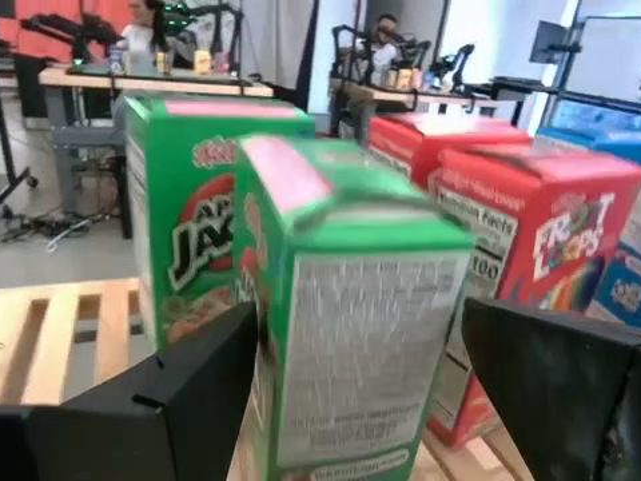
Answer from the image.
**Question:** What's the spatial distance between the spot at (176,54) and the spot at (250,357)? I need it in cm.
**Answer:** Straight line: 229.2 cm.

**Question:** What is the distance between the spot at (413,289) and the spot at (518,362), measured point to point? I need it in cm.
**Answer:** About 2.4 cm apart.

**Question:** Does the camera see the spot at (546,56) at a greater distance than the spot at (413,289)?
**Answer:** Yes.

**Question:** How far from the camera would you say the spot at (176,54) is? I need it in cm.
**Answer:** 208.4 cm or so.

**Question:** Between the spot at (250,357) and the spot at (600,218), which is further from where the shot was taken?
**Answer:** That's the spot at (600,218).

